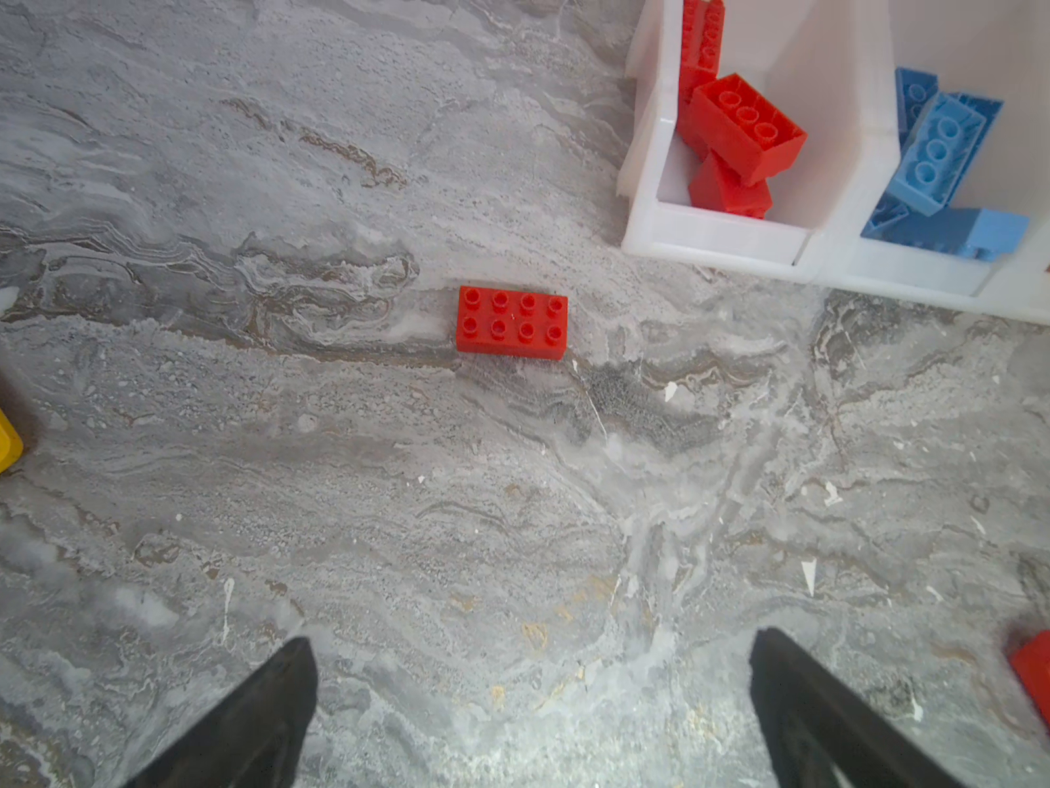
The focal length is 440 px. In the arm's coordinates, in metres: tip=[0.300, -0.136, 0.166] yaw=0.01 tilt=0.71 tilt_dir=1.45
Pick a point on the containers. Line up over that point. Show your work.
Containers: pixel (714, 235)
Where the gripper would land: (499, 575)
Offset right in the image ≈ 0.122 m
Offset up in the image ≈ 0.177 m
Image right, in the arm's axes = (cos(yaw), sin(yaw)) = (cos(0.01), sin(0.01)) = (1.000, 0.010)
Image up, in the arm's axes = (-sin(yaw), cos(yaw)) = (-0.010, 1.000)
Move = offset right * image right + offset up * image up = 0.122 * (1.000, 0.010) + 0.177 * (-0.010, 1.000) = (0.120, 0.178) m
New position = tip + move = (0.300, -0.136) + (0.120, 0.178) = (0.420, 0.042) m
Length of the move = sqrt(0.120^2 + 0.178^2) = 0.215 m
Lined up to begin with (within 0.02 m)? 0.215 >= 0.02, so no
